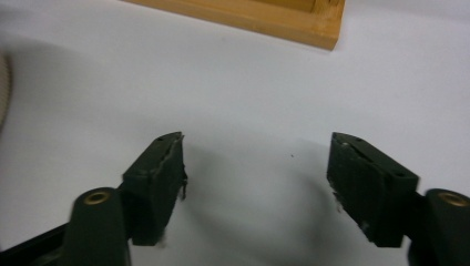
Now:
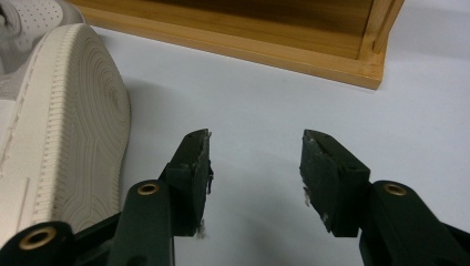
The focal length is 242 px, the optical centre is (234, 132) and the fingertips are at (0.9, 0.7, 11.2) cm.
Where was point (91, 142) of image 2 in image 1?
out of view
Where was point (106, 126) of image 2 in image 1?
out of view
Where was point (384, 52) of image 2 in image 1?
[342, 4]
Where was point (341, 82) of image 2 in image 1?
[291, 41]
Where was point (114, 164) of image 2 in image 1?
out of view
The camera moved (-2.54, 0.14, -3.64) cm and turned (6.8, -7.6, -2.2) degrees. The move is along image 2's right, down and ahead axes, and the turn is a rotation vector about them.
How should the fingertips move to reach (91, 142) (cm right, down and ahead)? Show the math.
Same point in image 1: out of view, so can't triangulate
Estimated depth: about 12.5 cm
Right of the camera = (x - centre x) * depth / focal length = (91 - 234) * 12.5 / 242 = -7.4 cm
Down from the camera = (y - centre y) * depth / focal length = (142 - 132) * 12.5 / 242 = 0.5 cm
Offset = (right, down, depth) - fingertips = (-7.4, 0.5, 12.5) - (0.9, 0.7, 11.2) = (-8.3, -0.2, 1.3) cm
Between the fingers? no
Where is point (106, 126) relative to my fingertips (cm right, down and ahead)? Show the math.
Same point in image 1: out of view, so can't triangulate
Estimated depth: about 14.5 cm
Right of the camera = (x - centre x) * depth / focal length = (106 - 234) * 14.5 / 242 = -7.7 cm
Down from the camera = (y - centre y) * depth / focal length = (126 - 132) * 14.5 / 242 = -0.4 cm
Offset = (right, down, depth) - fingertips = (-7.7, -0.4, 14.5) - (0.9, 0.7, 11.2) = (-8.6, -1.1, 3.3) cm
Between the fingers? no
